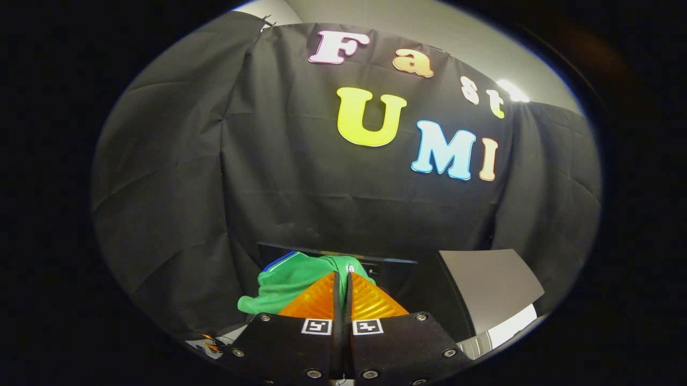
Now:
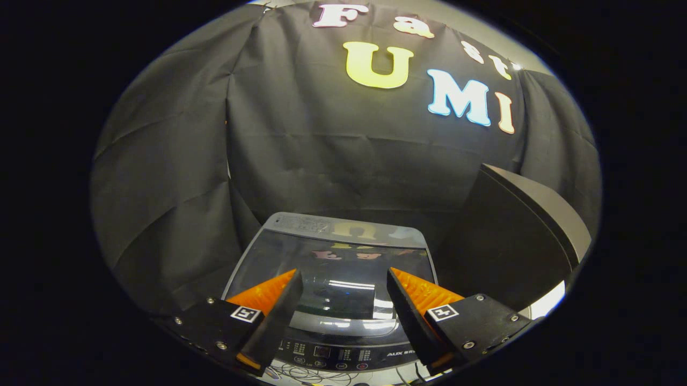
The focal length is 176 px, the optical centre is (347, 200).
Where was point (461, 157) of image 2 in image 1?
[437, 210]
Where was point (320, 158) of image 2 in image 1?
[308, 214]
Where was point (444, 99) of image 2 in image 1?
[429, 155]
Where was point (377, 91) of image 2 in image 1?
[365, 149]
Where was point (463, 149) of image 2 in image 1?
[440, 203]
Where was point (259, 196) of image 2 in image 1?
[254, 243]
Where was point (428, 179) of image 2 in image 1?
[404, 231]
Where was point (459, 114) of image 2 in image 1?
[441, 171]
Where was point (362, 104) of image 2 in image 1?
[349, 164]
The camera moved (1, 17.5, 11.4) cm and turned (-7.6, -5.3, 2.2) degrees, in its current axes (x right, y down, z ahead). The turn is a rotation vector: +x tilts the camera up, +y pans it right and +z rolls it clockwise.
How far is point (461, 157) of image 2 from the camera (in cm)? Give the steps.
In image 1: (437, 210)
Lens distortion: too large to triangulate
Estimated depth ≈ 71.6 cm
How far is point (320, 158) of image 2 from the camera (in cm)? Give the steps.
In image 1: (308, 214)
Lens distortion: too large to triangulate
Estimated depth ≈ 72.6 cm
